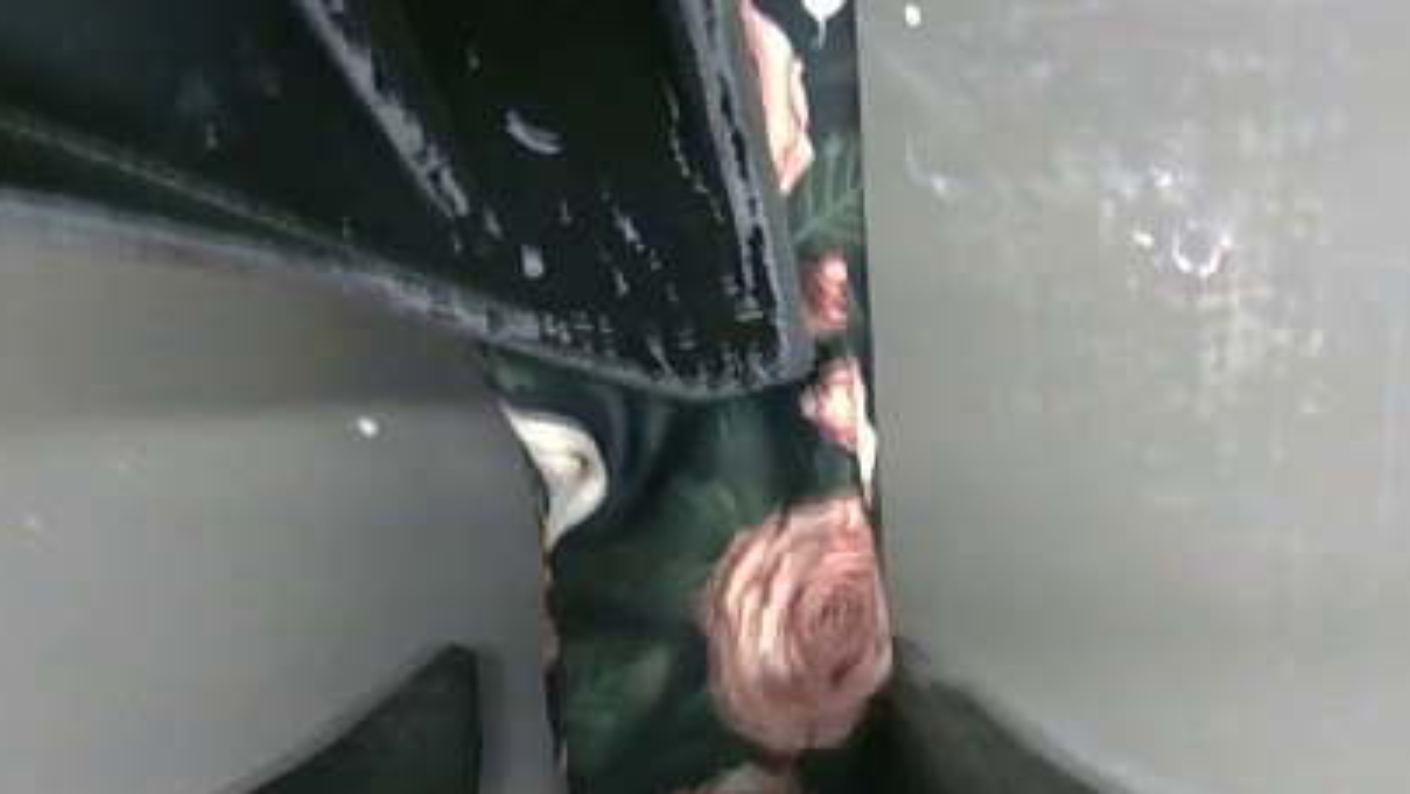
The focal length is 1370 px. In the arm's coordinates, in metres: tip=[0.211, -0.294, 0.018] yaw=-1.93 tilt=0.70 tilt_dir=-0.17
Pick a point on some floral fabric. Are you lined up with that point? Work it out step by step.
Floral fabric: at (708, 529)
Going straight down, the gripper lands at: (677, 674)
Gap right in the image ≈ 0.008 m
Gap up in the image ≈ 0.022 m
Image right, in the arm's axes = (cos(yaw), sin(yaw)) = (cos(-1.93), sin(-1.93)) = (-0.352, -0.936)
Image up, in the arm's axes = (-sin(yaw), cos(yaw)) = (0.936, -0.352)
Move = gap right × image right + gap up × image up = 0.008 × (-0.352, -0.936) + 0.022 × (0.936, -0.352) = (0.018, -0.015) m
Goal = tip + move = (0.211, -0.294) + (0.018, -0.015) = (0.229, -0.309) m
Length of the move = √(0.018² + (-0.015)²) = 0.023 m
Lined up (within 0.02 m)? 0.023 ≥ 0.02, so no
